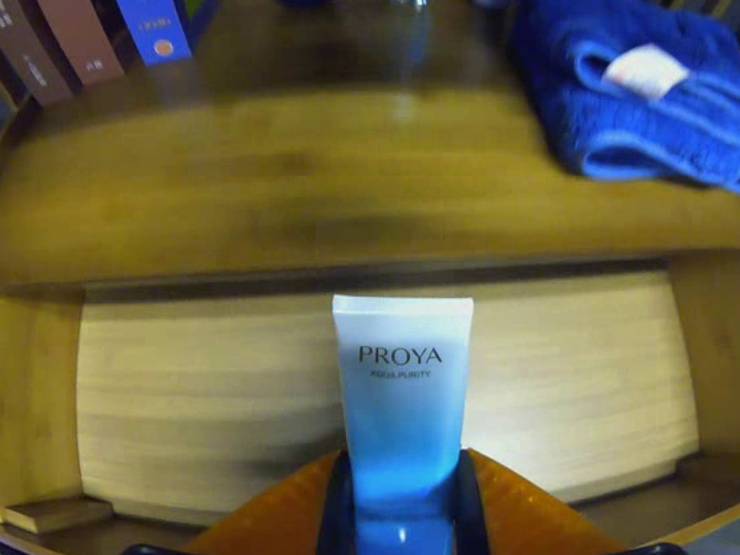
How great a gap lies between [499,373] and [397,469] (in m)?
0.19

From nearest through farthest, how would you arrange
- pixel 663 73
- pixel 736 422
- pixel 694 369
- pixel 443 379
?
pixel 443 379, pixel 663 73, pixel 736 422, pixel 694 369

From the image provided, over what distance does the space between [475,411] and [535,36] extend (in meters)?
0.27

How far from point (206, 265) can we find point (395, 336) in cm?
11.4

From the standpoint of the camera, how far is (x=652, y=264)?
1.022 feet

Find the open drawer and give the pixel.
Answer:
[28, 391]

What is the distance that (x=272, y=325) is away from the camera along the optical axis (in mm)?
303

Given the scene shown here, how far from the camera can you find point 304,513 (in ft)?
0.31

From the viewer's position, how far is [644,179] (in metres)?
0.21

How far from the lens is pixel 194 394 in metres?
0.29

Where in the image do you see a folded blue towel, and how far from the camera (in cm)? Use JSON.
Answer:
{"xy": [634, 92], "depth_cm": 16.3}

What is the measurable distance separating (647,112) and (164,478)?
0.40 metres

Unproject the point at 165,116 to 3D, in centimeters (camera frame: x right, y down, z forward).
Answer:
(-12.6, -11.2, 22.8)

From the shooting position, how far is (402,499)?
0.12 meters

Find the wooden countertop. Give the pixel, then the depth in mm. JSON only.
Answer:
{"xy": [293, 179], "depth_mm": 207}

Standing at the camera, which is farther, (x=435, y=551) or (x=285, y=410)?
(x=285, y=410)

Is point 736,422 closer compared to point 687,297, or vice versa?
point 736,422

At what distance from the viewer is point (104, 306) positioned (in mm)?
311

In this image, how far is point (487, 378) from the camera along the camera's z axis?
28.6cm

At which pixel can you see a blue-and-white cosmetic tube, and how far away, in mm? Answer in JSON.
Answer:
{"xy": [402, 418], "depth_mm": 112}

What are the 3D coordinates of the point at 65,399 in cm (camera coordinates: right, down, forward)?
(-23.6, 10.3, 26.1)
